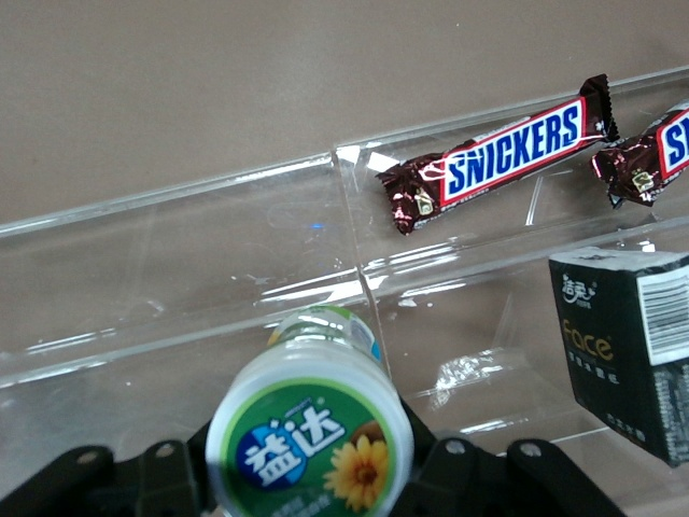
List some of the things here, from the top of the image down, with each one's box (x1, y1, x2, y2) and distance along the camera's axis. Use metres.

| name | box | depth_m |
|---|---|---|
| clear plastic tray | [0, 70, 689, 516] | 0.277 |
| Snickers bar | [377, 74, 618, 235] | 0.238 |
| Snickers bar | [591, 100, 689, 208] | 0.240 |

